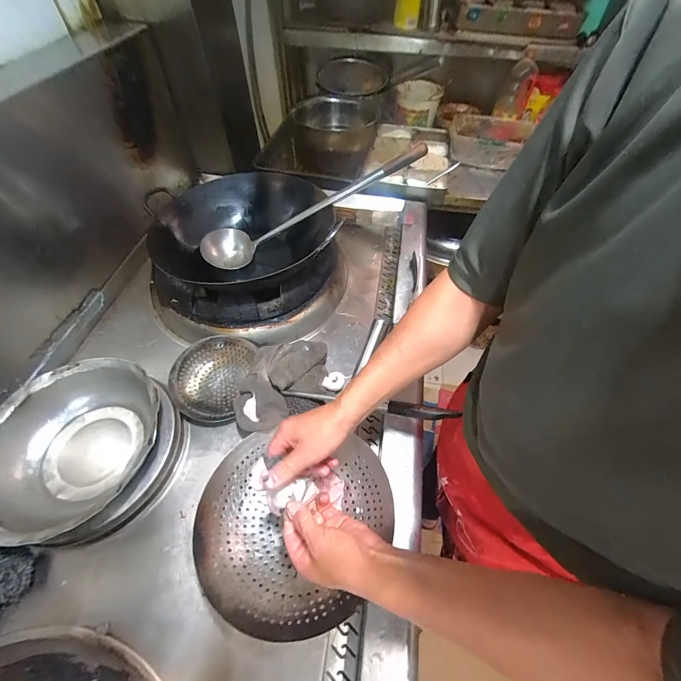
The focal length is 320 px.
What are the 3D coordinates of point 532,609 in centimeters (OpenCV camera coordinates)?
(16.9, 23.6, 28.1)

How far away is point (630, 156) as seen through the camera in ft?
0.63

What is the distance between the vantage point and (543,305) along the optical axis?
0.26m

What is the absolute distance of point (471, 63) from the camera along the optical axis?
4.653 ft

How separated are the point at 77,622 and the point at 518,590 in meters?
0.62

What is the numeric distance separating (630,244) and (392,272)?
29.74 inches

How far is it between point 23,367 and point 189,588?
0.54 m

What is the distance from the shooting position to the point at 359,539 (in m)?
0.38

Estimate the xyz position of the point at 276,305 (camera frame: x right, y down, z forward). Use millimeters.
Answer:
(-147, -81, 737)

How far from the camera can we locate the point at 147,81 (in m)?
0.89

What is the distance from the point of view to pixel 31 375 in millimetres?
639

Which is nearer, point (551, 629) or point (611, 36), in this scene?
point (611, 36)

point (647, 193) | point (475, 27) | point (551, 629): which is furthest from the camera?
point (475, 27)

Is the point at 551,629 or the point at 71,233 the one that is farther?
the point at 71,233

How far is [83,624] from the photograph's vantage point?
48.3cm

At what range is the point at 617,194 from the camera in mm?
200

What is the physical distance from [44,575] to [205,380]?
0.39m

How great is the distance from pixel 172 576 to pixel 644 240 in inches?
27.69

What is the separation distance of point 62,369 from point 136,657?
1.588 ft

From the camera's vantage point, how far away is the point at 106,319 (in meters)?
0.77

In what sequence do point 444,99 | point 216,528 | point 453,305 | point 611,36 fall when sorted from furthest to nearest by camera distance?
point 444,99 > point 216,528 > point 453,305 > point 611,36

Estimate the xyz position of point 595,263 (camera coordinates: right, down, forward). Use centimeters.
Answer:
(17.3, -5.2, 21.6)

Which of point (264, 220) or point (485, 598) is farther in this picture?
point (264, 220)
